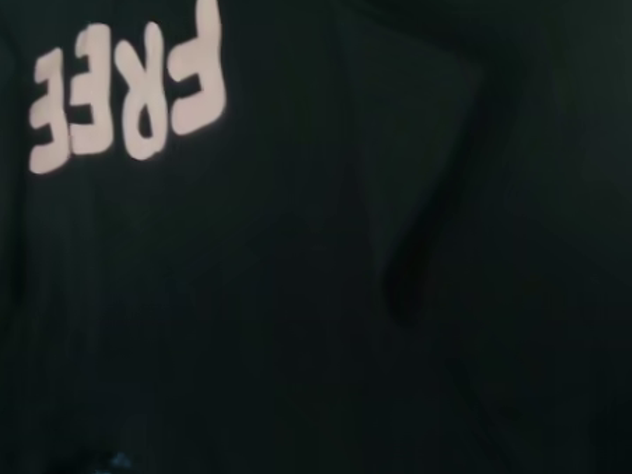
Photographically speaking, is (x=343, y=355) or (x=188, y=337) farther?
(x=188, y=337)

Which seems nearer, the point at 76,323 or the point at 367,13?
the point at 367,13

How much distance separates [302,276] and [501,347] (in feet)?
0.259

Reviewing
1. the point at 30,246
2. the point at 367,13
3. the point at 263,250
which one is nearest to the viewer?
the point at 367,13

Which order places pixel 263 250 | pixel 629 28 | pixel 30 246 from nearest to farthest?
pixel 629 28, pixel 263 250, pixel 30 246

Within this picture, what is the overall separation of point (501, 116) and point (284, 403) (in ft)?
0.395

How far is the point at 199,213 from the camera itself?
0.317 m

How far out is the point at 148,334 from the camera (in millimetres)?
339

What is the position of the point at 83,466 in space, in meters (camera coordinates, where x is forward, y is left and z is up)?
(0.370, 0.100, -0.099)

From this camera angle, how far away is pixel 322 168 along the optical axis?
0.269m

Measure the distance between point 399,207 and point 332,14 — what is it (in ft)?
0.227

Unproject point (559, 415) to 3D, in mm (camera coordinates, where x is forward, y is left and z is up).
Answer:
(205, -60, -44)

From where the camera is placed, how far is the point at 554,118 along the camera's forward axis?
0.685 feet

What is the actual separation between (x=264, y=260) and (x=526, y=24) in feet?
0.391

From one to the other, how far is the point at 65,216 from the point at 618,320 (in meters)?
0.270

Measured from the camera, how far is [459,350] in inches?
8.97

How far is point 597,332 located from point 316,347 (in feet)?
0.320

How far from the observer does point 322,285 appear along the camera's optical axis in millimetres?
268

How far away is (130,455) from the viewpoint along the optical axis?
0.345 m

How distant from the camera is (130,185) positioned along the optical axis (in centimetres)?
35.3

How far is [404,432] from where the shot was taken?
0.791 feet

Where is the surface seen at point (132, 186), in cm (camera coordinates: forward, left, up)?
(35.2, 7.4, 2.0)

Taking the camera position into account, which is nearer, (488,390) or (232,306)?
(488,390)
